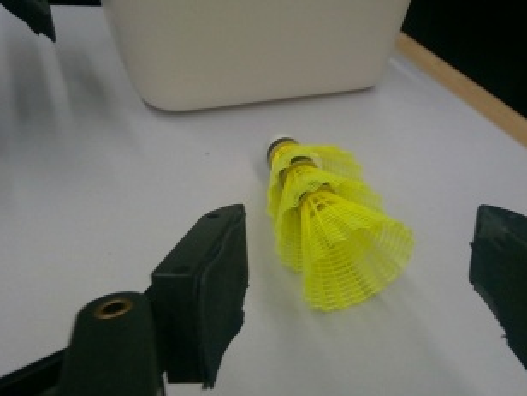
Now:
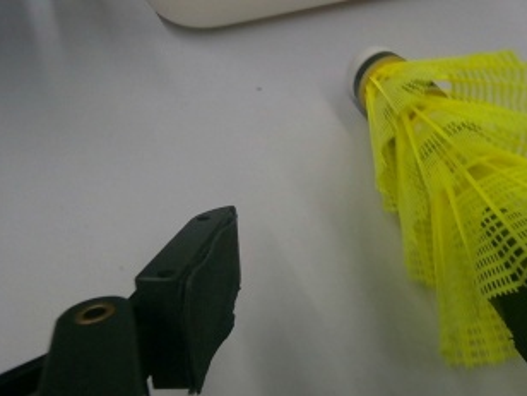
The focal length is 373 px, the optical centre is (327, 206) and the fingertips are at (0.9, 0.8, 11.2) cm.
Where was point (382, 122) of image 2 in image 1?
[277, 179]
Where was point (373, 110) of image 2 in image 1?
[274, 171]
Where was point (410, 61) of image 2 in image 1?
[300, 144]
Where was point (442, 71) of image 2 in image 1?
[309, 153]
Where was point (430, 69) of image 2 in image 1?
[307, 150]
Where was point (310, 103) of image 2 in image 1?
[239, 165]
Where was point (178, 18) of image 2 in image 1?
[157, 103]
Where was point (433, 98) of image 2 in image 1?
[307, 167]
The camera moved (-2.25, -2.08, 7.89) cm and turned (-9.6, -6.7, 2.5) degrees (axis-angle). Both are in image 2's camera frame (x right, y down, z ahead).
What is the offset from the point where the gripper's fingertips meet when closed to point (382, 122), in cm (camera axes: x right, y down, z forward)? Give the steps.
Same point in image 1: (277, 179)
Lens distortion: small
Corrected for the turn = (277, 179) rotated by (9.6, 6.7, -2.5) degrees = (318, 117)
Shift in x = 318 - 382 = -64 px
Pixels from centre = 318 - 327 = -9 px
Depth = (focal length * move right - pixels from centre * move ahead) / shift = (373 * (-2.25) - (-9) * 7.89) / (-64) = (-839.25 - (-71.01)) / (-64) = -768.24 / (-64) = 12.0 cm
Right of the camera = (x - centre x) * depth / focal length = (382 - 327) * 12.0 / 373 = 1.8 cm
Down from the camera = (y - centre y) * depth / focal length = (122 - 206) * 12.0 / 373 = -2.7 cm
From the fingertips = (right, down, depth) - fingertips = (1.8, -2.7, 12.0) - (0.9, 0.8, 11.2) = (0.9, -3.5, 0.8) cm
If I closed now, would that point be between the fingertips? no
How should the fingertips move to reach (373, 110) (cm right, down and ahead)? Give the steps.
Same point in image 1: (274, 171)
Lens distortion: small
Corrected for the turn = (274, 171) rotated by (9.6, 6.7, -2.5) degrees = (314, 108)
Shift in x = 314 - 373 = -59 px
Pixels from centre = 314 - 327 = -13 px
Depth = (focal length * move right - pixels from centre * move ahead) / shift = (373 * (-2.25) - (-13) * 7.89) / (-59) = (-839.25 - (-102.57)) / (-59) = -736.68 / (-59) = 12.5 cm
Right of the camera = (x - centre x) * depth / focal length = (373 - 327) * 12.5 / 373 = 1.5 cm
Down from the camera = (y - centre y) * depth / focal length = (110 - 206) * 12.5 / 373 = -3.2 cm
From the fingertips = (right, down, depth) - fingertips = (1.5, -3.2, 12.5) - (0.9, 0.8, 11.2) = (0.6, -4.0, 1.3) cm
If I closed now, would that point be between the fingertips? no
